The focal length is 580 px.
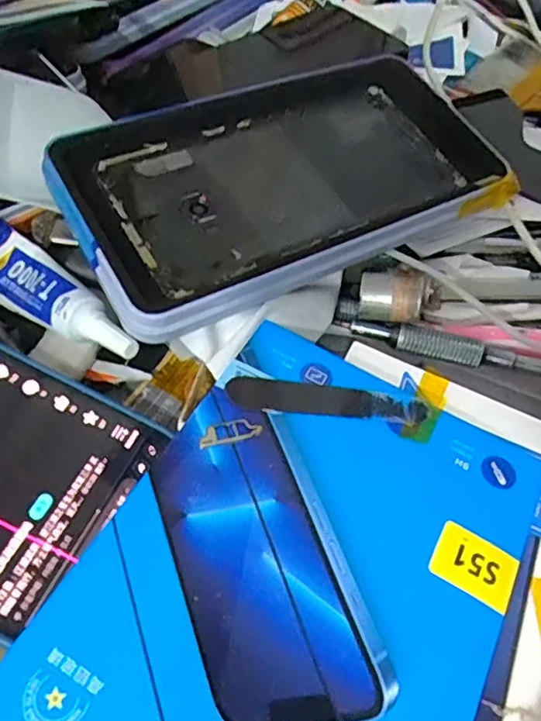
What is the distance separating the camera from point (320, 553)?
175mm

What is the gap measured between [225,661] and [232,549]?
30mm

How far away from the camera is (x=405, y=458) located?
196 mm

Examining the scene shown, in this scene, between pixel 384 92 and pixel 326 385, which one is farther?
pixel 384 92

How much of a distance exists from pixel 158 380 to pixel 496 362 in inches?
5.41

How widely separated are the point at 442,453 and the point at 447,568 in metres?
0.04

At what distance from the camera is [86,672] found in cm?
15.0

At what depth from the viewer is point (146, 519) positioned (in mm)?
175

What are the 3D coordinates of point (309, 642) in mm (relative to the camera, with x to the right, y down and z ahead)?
(11, 79, 162)

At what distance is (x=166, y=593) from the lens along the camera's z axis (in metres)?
0.16

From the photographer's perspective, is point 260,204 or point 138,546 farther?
point 260,204

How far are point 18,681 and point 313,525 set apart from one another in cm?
9.0

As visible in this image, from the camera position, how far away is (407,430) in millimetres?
202

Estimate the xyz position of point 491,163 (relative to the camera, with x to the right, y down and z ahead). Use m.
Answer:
(0.101, -0.090, 0.265)

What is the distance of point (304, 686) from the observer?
0.510ft

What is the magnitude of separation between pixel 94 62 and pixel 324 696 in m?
0.35

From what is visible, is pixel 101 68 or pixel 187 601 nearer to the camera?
pixel 187 601

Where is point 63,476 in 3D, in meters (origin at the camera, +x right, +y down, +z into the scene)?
(-0.067, 0.037, 0.187)

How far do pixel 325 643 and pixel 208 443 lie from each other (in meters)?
0.07

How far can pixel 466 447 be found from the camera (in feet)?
0.66

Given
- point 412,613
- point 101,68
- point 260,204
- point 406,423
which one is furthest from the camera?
point 101,68

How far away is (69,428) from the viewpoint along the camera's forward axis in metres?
0.20

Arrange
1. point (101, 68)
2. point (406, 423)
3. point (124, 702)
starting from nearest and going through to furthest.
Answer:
point (124, 702) < point (406, 423) < point (101, 68)
